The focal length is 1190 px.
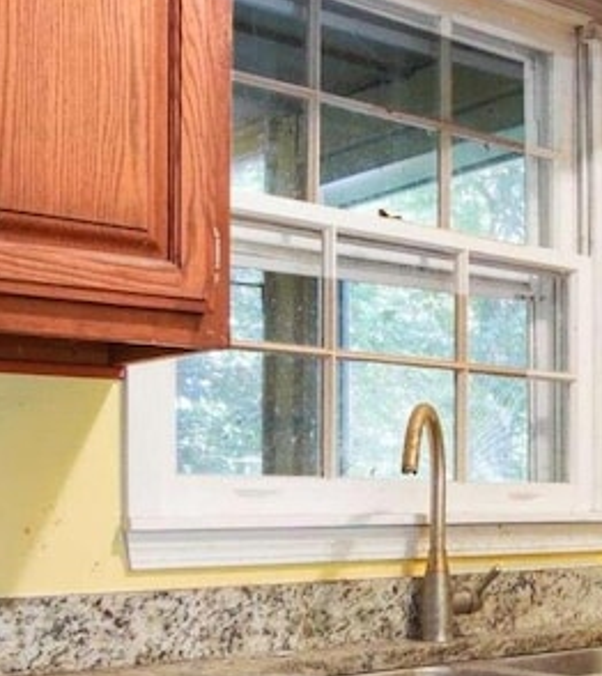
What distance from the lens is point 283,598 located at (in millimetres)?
1862

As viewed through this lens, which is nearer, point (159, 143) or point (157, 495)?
point (159, 143)

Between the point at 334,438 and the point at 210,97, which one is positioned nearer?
the point at 210,97

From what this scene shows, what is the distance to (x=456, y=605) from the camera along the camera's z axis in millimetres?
2061

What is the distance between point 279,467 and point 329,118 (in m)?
0.63

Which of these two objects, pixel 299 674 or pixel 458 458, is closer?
pixel 299 674

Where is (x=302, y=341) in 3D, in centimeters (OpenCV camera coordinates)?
(0, 1, 210)

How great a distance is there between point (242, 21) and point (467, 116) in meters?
0.55

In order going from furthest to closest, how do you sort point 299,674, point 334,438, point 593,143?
point 593,143
point 334,438
point 299,674

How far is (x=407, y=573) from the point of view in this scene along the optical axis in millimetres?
2074

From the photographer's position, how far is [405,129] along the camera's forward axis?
7.67ft

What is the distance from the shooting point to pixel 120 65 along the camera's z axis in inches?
55.8

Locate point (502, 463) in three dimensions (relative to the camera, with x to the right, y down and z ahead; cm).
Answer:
(39, 25, 239)

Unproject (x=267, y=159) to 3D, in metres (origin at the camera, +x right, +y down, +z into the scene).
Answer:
(-0.06, -0.30, 2.12)

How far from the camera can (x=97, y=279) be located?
137 cm

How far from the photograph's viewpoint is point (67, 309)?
4.47 ft

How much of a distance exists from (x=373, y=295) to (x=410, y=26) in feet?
1.70

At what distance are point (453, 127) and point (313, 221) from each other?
1.40 feet

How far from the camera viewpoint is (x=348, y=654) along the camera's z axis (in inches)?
72.6

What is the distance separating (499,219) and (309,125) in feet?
1.66

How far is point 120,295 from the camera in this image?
4.57ft

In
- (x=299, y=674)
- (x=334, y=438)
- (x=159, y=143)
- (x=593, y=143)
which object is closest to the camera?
(x=159, y=143)

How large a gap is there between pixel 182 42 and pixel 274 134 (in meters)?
0.67
